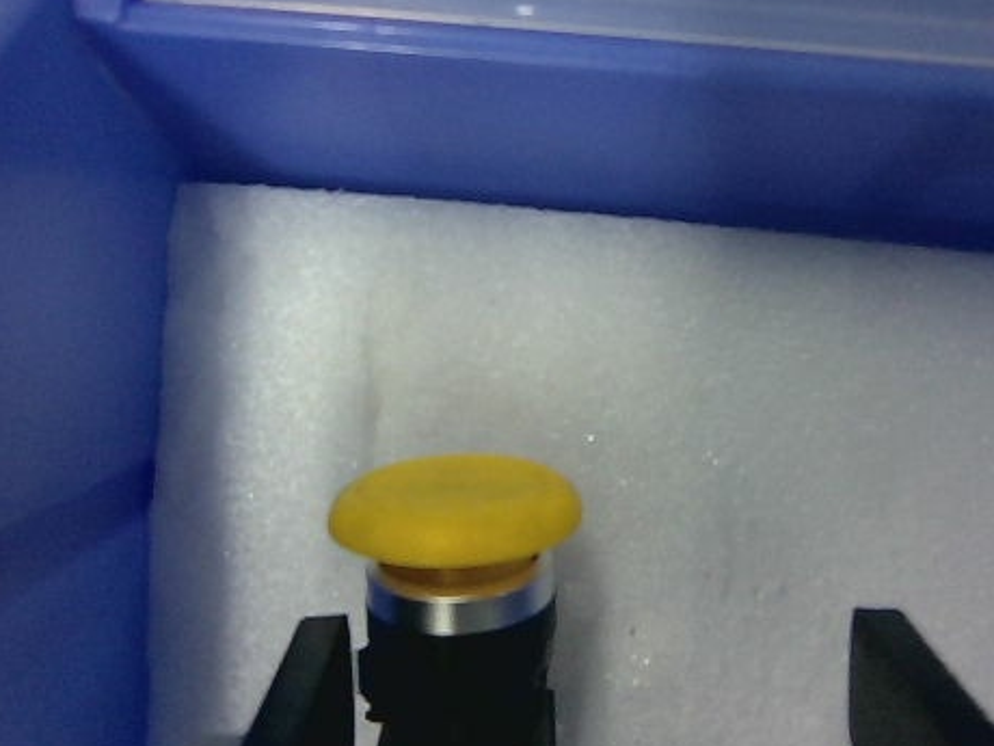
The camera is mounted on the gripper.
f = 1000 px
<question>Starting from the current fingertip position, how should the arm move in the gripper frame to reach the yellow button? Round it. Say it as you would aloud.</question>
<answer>two centimetres left, three centimetres up, one centimetre back</answer>
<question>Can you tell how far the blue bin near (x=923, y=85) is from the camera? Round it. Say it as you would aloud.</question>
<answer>fourteen centimetres</answer>
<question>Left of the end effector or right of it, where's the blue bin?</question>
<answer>right</answer>
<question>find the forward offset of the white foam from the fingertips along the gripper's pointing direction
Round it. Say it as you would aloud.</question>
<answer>two centimetres</answer>
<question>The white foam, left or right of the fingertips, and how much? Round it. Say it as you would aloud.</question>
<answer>four centimetres right</answer>
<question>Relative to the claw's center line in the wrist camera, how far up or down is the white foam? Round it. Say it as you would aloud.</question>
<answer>three centimetres up</answer>
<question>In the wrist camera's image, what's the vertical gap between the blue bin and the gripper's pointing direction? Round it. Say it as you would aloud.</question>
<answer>nine centimetres up</answer>
